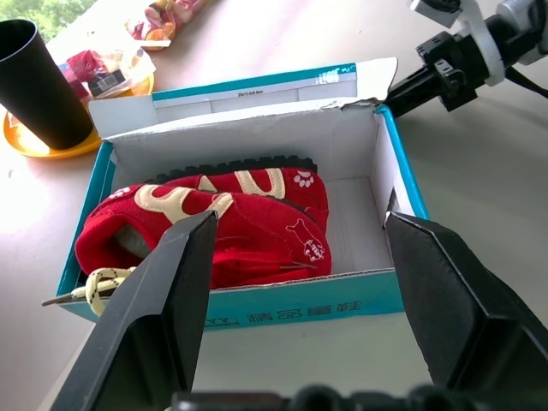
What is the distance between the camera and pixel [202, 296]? 8.4 cm
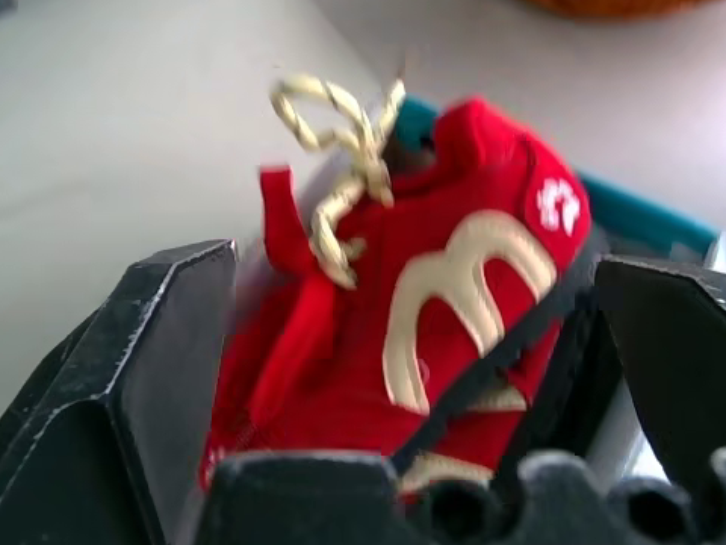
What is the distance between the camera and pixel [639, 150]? 27.6 cm
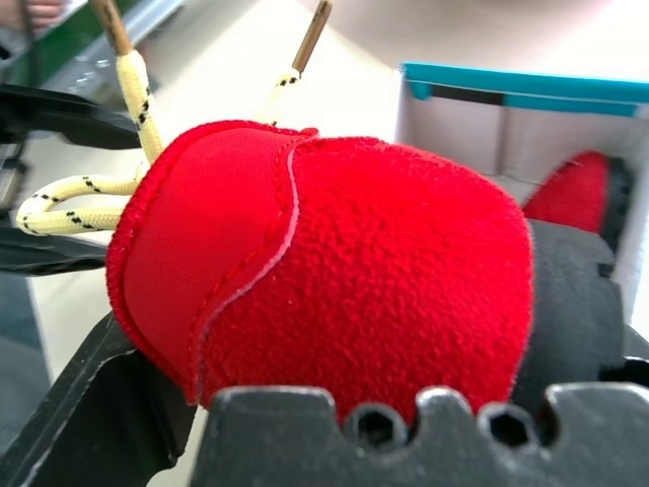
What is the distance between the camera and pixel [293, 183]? 5.7 cm
